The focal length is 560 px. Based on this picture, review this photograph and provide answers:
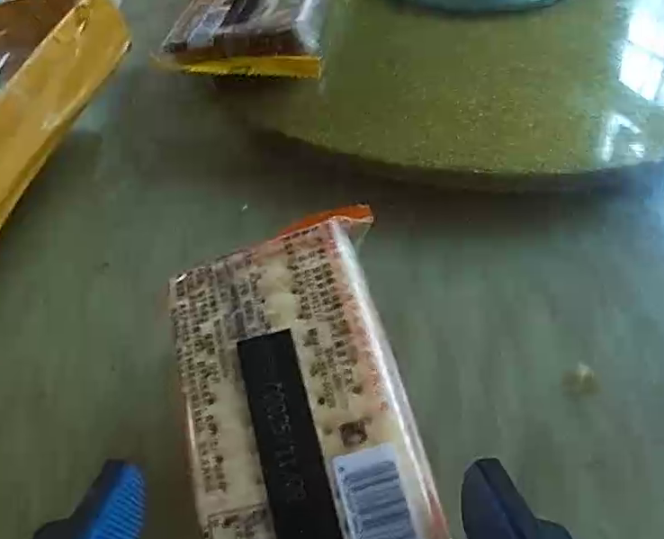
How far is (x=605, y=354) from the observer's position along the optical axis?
0.547ft

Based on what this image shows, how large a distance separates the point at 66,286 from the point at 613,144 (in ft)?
0.778

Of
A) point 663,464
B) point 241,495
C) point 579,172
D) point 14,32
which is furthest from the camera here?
point 14,32

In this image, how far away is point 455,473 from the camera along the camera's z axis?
158mm

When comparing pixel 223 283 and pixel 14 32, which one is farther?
pixel 14 32

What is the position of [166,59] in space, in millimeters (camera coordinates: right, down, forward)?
(-73, -97, 231)

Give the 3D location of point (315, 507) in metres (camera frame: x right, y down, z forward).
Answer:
(-0.003, 0.051, 0.113)

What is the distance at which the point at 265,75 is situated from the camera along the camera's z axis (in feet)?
0.805

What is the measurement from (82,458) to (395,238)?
0.475 ft

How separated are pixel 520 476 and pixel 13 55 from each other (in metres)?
0.352

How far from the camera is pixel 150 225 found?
23.6 centimetres

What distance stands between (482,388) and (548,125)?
10.4cm

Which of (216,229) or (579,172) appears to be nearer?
(579,172)

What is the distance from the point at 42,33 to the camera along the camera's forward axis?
0.883 ft

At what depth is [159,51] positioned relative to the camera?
0.233 m

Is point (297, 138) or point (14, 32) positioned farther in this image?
point (14, 32)

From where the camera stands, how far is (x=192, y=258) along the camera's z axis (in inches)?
8.70

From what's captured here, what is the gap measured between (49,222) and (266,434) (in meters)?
0.193

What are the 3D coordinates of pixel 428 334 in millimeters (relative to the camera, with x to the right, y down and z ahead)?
(33, 21, 184)

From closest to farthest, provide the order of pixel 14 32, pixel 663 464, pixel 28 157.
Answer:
pixel 663 464 < pixel 28 157 < pixel 14 32

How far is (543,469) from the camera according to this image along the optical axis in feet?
0.499

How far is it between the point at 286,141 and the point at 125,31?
0.110 metres

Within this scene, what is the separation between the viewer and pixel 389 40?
0.242 m
